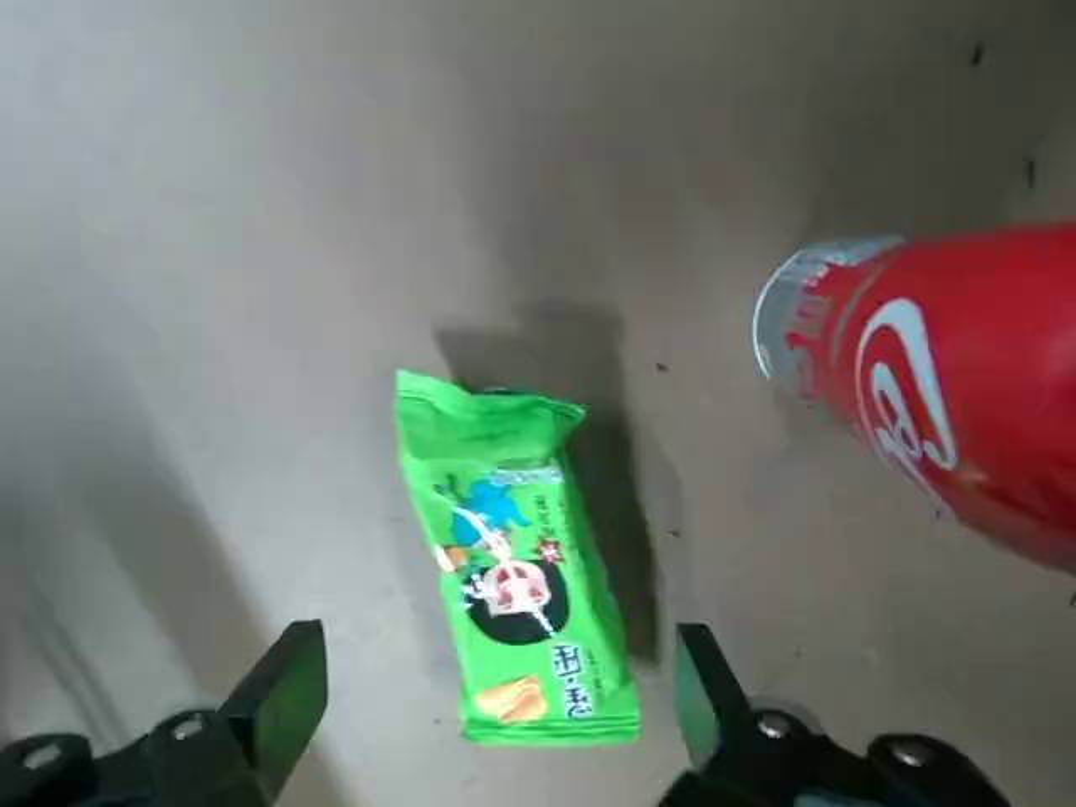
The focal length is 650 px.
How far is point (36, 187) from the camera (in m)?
0.208
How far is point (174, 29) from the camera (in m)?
0.194
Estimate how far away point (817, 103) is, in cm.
18.4
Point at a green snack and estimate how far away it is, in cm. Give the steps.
Location: (535, 622)
Endpoints: (443, 569), (592, 542)
Size in pixels = √((592 - 443)² + (569 - 542)²) = 151 px
Actual size ≈ 4.4 cm
Depth = focal length · actual size / size in pixels = 650 · 4.4 / 151 = 18.9 cm
